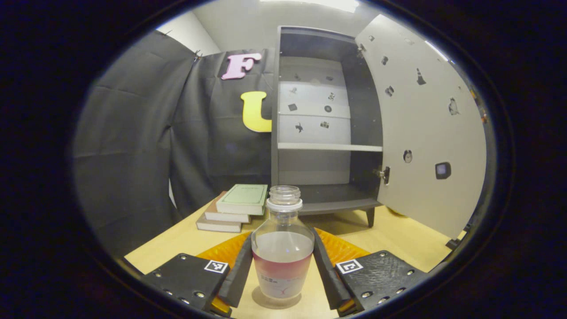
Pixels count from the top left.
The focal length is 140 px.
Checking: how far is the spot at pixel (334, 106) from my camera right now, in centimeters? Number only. 68.7
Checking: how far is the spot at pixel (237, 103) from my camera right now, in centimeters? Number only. 88.1
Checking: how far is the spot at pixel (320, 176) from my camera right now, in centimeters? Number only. 71.1
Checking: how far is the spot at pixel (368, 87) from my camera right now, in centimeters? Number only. 44.5
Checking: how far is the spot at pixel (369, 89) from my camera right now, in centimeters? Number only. 44.8
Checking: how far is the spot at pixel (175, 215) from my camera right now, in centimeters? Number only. 76.0
